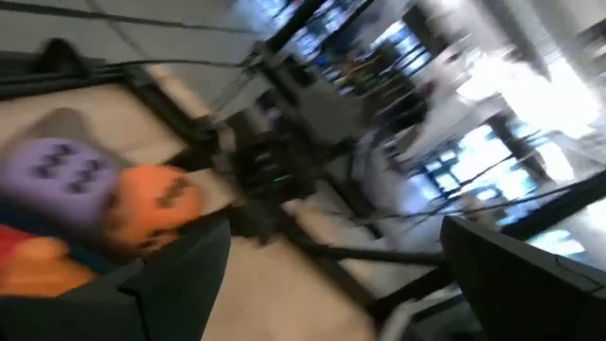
**Question:** how far ahead of the gripper tips is the die near (156, 204) along its axis
Answer in a sentence.
**Answer:** The forward offset of the die near (156, 204) from the gripper's fingertips along the tool axis is 18.6 cm.

**Question:** The die near (156, 204), left of the hand or right of it? Answer in a sentence.
**Answer:** From the hand's current position, the die near (156, 204) is to the left.

